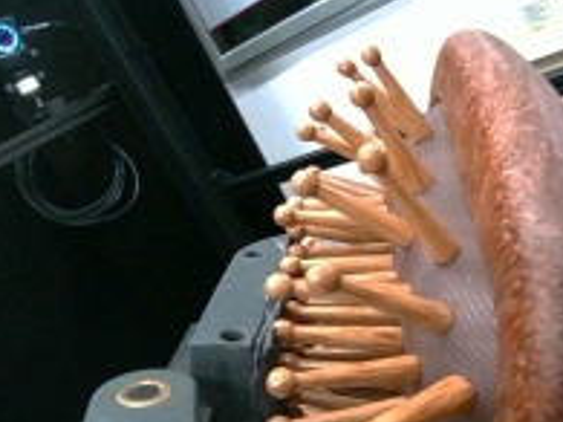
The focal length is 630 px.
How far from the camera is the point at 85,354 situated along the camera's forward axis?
148.9 cm

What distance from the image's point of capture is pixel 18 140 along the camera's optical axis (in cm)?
139.5

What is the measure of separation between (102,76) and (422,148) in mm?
1550

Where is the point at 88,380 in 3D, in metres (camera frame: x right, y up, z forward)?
(-0.435, -0.388, 1.483)

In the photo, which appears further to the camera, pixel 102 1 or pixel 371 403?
pixel 102 1

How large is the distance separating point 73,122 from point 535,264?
1.51 m

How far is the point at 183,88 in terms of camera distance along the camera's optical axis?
1.54m

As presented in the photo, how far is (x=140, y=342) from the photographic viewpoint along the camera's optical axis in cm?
157.4

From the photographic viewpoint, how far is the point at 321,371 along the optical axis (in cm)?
8.4

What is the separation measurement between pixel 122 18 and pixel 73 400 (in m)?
0.87

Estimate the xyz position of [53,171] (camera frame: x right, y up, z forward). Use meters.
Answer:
(-0.507, 0.085, 1.504)

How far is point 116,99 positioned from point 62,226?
0.32m

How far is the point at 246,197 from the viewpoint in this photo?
5.201 feet

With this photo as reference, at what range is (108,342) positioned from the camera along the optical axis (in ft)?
5.00

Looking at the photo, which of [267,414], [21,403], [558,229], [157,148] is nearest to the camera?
[558,229]

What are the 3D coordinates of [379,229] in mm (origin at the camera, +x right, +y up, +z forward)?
(15, -3, 93)

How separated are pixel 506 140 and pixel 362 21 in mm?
1437

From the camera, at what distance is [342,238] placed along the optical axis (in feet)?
0.34

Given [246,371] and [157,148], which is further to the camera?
[157,148]

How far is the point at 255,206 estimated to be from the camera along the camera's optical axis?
1.61 metres

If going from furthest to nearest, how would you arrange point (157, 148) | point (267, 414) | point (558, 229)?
point (157, 148) → point (267, 414) → point (558, 229)

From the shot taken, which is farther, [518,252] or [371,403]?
[371,403]
